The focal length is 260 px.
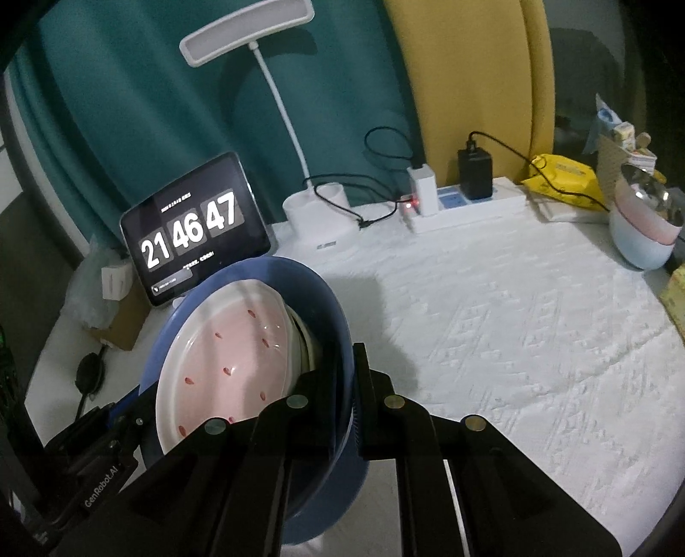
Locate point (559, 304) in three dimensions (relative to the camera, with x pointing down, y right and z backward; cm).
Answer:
(2.6, 23.2, -20.5)

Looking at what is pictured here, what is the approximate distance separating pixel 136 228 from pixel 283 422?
44.6 centimetres

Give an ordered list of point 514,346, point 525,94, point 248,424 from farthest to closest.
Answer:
1. point 525,94
2. point 514,346
3. point 248,424

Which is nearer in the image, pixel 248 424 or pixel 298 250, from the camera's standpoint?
pixel 248 424

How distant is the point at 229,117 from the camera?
32.9 centimetres

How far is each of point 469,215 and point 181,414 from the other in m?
0.387

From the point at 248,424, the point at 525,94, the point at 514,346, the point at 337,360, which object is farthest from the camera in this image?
the point at 525,94

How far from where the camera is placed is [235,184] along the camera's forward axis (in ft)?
1.180

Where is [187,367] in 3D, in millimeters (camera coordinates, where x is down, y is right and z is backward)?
(63, -108, -159)

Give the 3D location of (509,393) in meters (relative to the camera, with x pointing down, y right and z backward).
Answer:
(0.096, 0.144, -0.173)

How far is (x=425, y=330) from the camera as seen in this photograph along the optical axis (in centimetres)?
24.6

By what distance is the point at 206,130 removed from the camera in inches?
13.59

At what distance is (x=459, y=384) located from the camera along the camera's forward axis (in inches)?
7.77

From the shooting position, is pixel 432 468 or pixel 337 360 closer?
pixel 432 468

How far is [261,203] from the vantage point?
448mm

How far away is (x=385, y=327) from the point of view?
0.262 metres

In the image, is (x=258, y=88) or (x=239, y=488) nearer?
(x=239, y=488)

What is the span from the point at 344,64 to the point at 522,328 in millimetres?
378

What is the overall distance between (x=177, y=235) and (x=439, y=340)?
397 mm

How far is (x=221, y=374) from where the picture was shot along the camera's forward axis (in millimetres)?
172

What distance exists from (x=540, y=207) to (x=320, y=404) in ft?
1.287

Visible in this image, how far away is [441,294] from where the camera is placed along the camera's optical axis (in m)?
0.268

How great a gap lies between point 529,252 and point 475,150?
14.7 centimetres
